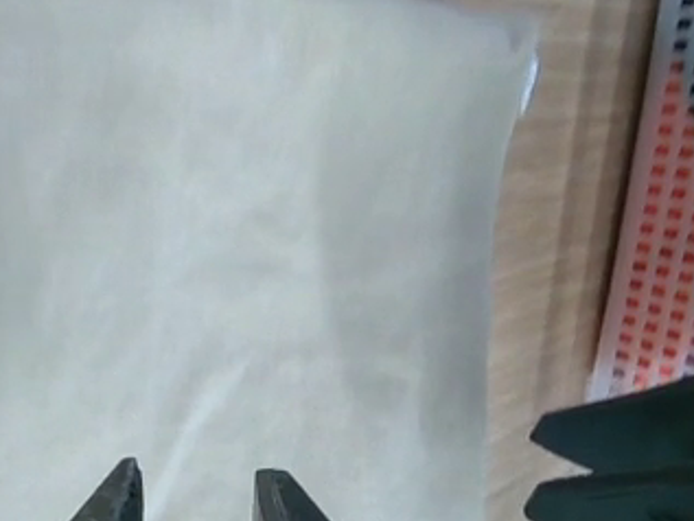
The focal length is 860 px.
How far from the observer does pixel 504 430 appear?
46.4 centimetres

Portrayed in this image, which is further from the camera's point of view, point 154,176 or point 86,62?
point 154,176

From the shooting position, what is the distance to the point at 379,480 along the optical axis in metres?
0.311

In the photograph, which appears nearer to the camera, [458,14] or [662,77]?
[458,14]

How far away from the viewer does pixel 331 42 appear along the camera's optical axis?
0.264 metres

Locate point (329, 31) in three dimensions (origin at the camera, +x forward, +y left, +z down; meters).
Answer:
(0.262, 0.006, -0.066)

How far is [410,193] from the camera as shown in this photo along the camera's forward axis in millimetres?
302

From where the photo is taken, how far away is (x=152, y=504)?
0.759 feet

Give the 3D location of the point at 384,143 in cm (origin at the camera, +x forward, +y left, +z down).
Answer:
(28.9, -1.1, -3.7)

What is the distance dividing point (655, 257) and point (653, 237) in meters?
0.011

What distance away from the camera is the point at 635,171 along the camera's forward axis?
503 mm

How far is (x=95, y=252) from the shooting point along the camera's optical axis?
0.206m

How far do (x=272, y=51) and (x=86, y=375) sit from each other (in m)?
0.104

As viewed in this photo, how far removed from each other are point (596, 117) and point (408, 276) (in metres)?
0.209

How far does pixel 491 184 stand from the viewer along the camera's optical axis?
13.02 inches

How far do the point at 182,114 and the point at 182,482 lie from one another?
0.337 ft

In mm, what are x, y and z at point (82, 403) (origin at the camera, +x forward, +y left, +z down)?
(209, 67, 36)

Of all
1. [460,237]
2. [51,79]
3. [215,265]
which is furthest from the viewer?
[460,237]

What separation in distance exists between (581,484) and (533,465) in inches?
9.51

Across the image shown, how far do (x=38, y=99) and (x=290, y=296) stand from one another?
0.107 metres

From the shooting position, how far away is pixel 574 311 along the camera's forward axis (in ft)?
1.648

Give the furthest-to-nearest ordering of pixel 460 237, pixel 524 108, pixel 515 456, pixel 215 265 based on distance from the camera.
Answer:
pixel 515 456
pixel 524 108
pixel 460 237
pixel 215 265

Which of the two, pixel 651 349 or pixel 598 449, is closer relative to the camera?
pixel 598 449
